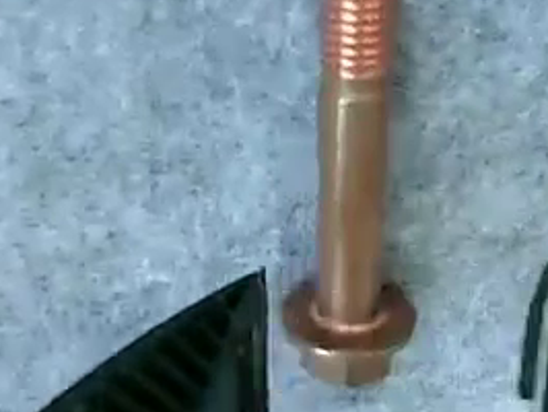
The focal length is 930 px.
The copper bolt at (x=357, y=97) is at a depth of 12.0 centimeters.
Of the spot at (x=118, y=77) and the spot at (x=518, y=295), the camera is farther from the spot at (x=518, y=295).
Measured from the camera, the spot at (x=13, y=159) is 12.7 centimeters away.
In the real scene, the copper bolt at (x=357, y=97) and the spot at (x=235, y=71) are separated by 1.7 centimeters, point to point.
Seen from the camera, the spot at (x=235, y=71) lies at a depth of 12.3 centimeters.
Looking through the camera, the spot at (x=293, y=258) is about 14.1 centimeters away.
